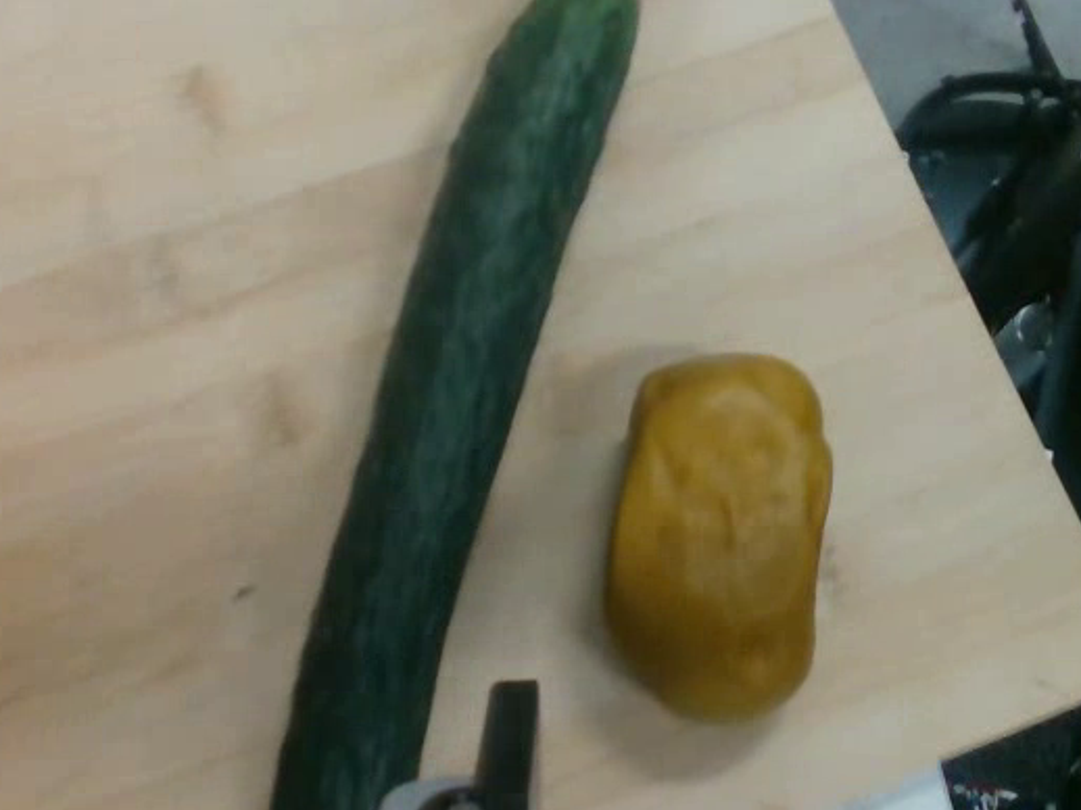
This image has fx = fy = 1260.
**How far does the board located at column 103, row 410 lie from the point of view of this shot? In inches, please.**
13.7 inches

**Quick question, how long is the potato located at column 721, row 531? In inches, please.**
3.6 inches

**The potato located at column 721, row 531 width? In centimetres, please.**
5.0 centimetres

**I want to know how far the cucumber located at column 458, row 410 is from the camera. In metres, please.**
0.318 metres

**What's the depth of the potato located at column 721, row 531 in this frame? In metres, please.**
0.297 metres

